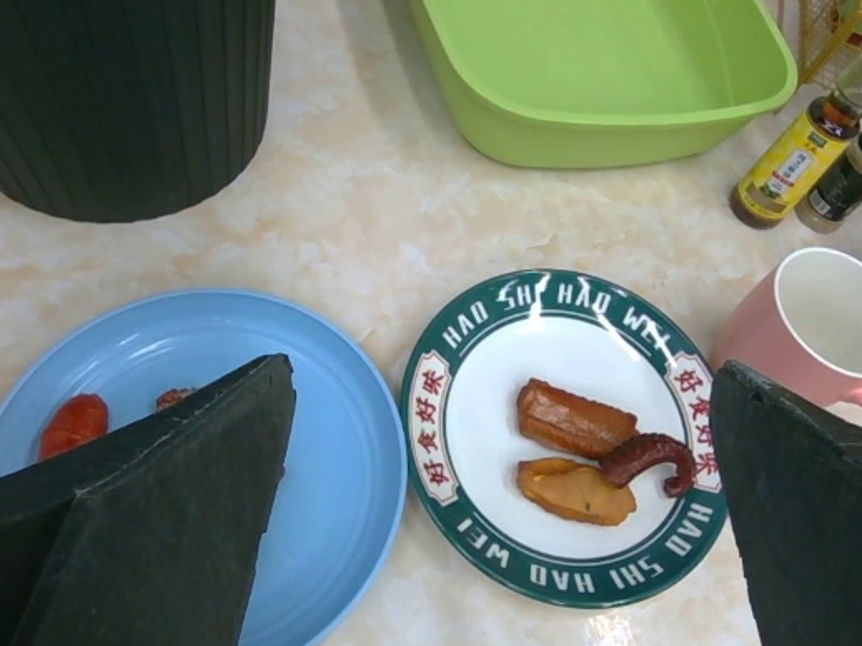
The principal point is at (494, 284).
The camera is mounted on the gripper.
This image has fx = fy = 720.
Provide the 3D position vector of the pink mug in the camera's frame, axes x right, y down, z forward, in inches.

(8.3, 1.1, 16.6)

